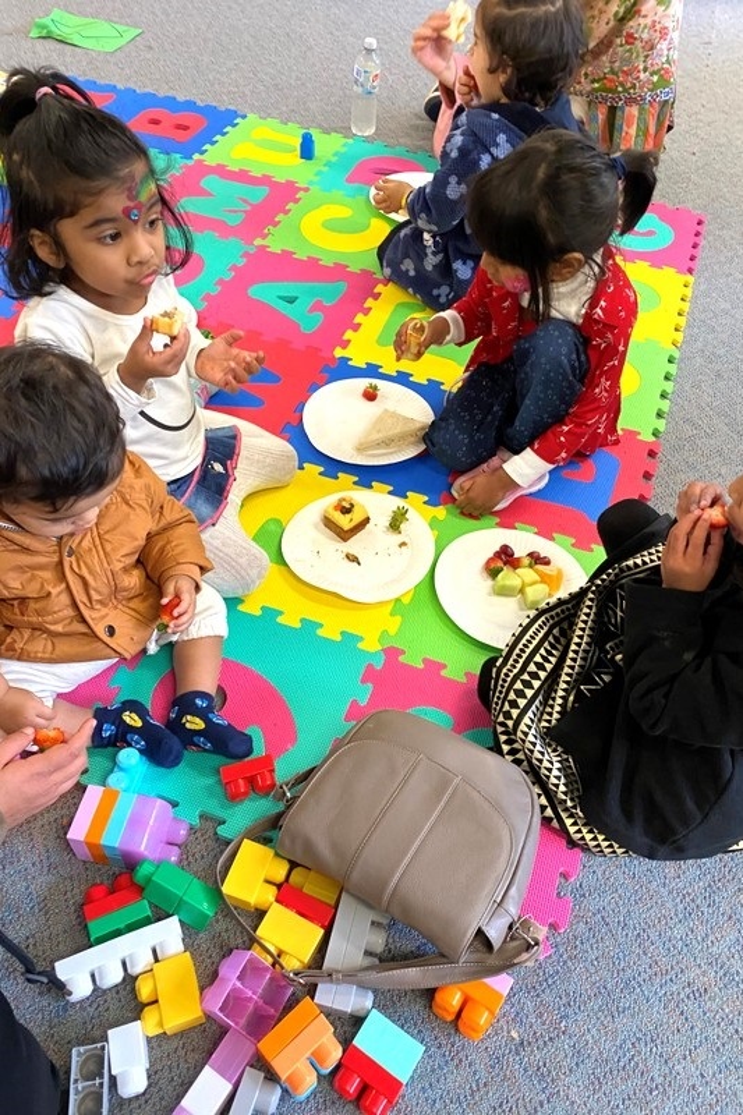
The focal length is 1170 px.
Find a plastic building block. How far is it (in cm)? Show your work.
Position in the image: (351, 955)
Opposite edges: (340, 1013), (361, 901)
Size in pixels = √((361 - 340)² + (1013 - 901)²) = 114 px
True size ≈ 12.8 cm
Distance = focal length × true size / size in pixels = 1170 × 12.8 / 114 = 131.4 cm
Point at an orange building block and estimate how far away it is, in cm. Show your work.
Position in the image: (301, 1048)
Opposite edges: (292, 1094), (311, 1000)
Size in pixels = √((311 - 292)² + (1094 - 1000)²) = 96 px
True size ≈ 10.2 cm
Distance = focal length × true size / size in pixels = 1170 × 10.2 / 96 = 124.3 cm
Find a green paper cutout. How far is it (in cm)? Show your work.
Position in the image: (84, 31)
Opposite edges: (34, 25), (140, 34)
Size in pixels = √((140 - 34)² + (34 - 25)²) = 106 px
True size ≈ 26.1 cm
Distance = focal length × true size / size in pixels = 1170 × 26.1 / 106 = 288.1 cm
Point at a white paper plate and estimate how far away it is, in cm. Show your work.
Position in the image: (368, 545)
Opposite edges: (282, 547), (432, 555)
Size in pixels = √((432 - 282)² + (555 - 547)²) = 150 px
True size ≈ 21.7 cm
Distance = focal length × true size / size in pixels = 1170 × 21.7 / 150 = 169.3 cm
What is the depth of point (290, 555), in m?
1.678
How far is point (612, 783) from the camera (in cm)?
128.2
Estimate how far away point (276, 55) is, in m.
2.881
